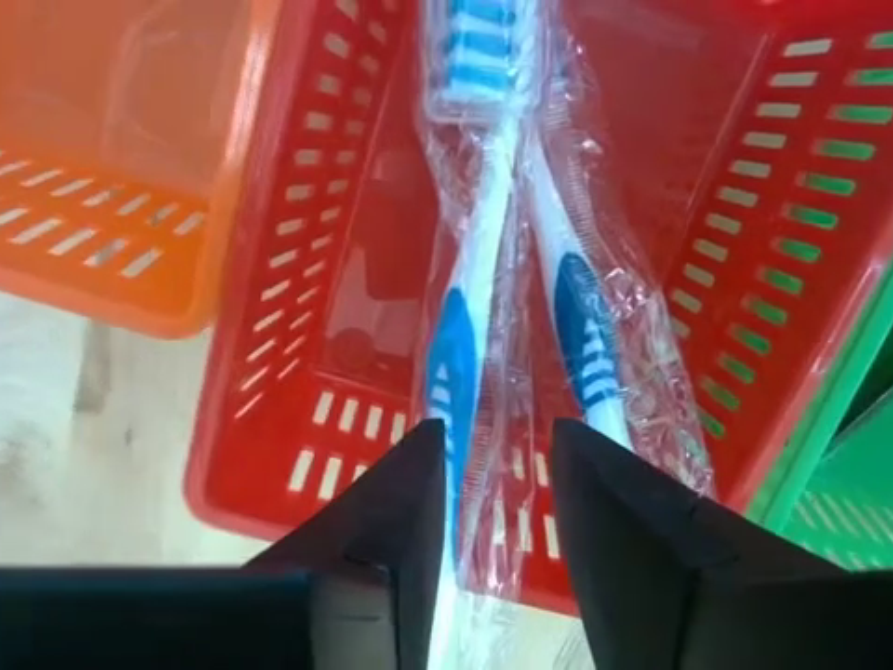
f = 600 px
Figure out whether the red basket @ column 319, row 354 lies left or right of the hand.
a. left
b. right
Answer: a.
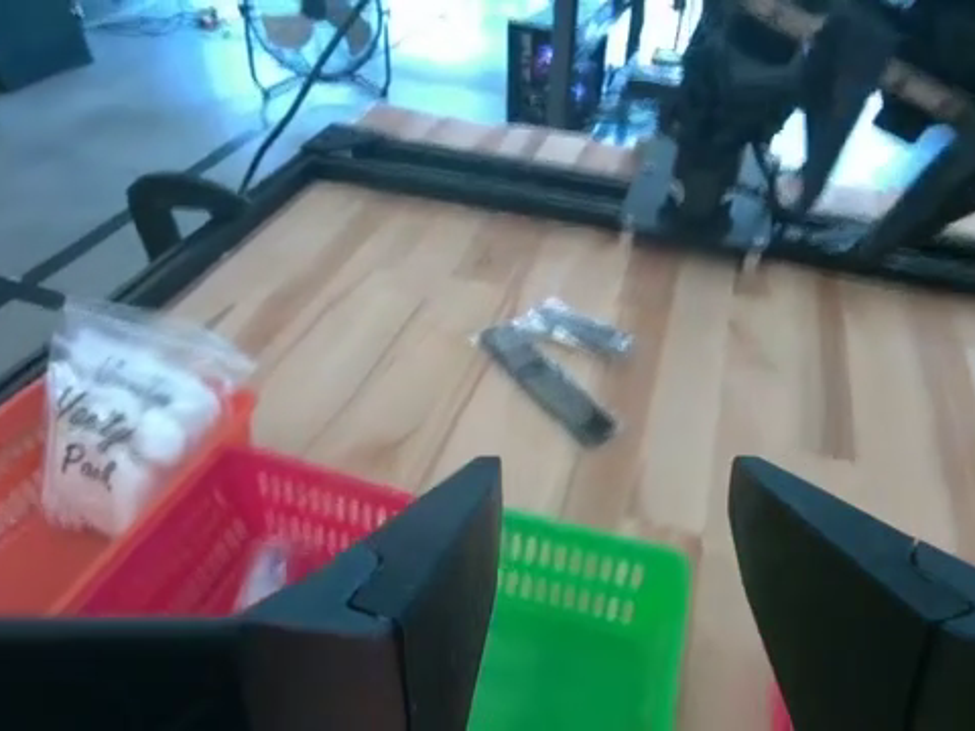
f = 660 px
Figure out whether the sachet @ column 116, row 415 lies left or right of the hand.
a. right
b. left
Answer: b.
